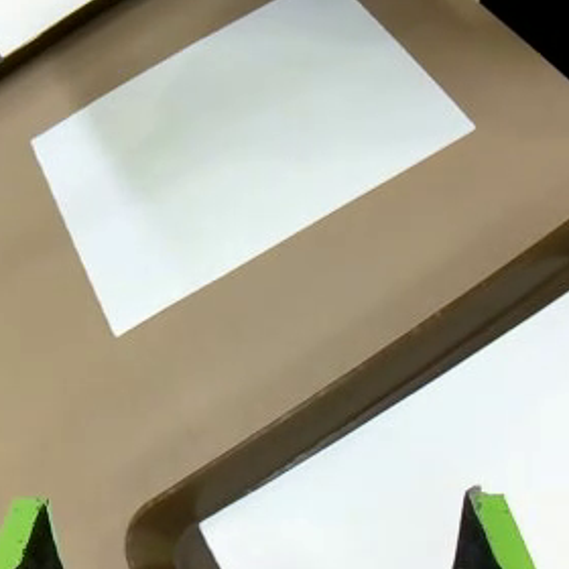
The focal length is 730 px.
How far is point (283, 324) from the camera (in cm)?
47.8
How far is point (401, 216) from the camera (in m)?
0.489
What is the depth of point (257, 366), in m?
0.470
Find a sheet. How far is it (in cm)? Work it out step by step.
Location: (281, 116)
Edges: (71, 239), (402, 47)
Size in the image = √((402 − 71)² + (239 − 47)²) = 383 px
Real size ≈ 29.7 cm
Distance from the camera = focal length × real size ÷ size in the image = 730 × 29.7 ÷ 383 = 56.6 cm
